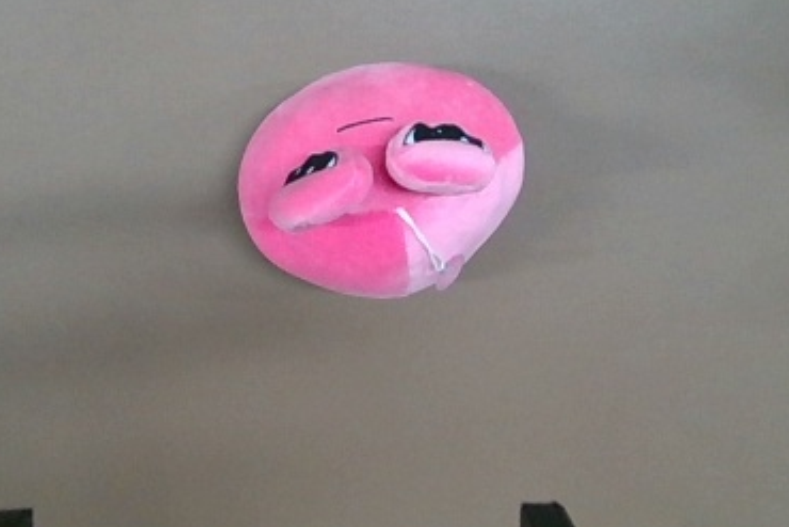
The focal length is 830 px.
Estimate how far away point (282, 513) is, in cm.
68.8
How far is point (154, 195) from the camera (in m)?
0.64
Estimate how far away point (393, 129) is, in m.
0.49
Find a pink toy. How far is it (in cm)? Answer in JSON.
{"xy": [382, 173], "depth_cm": 47.0}
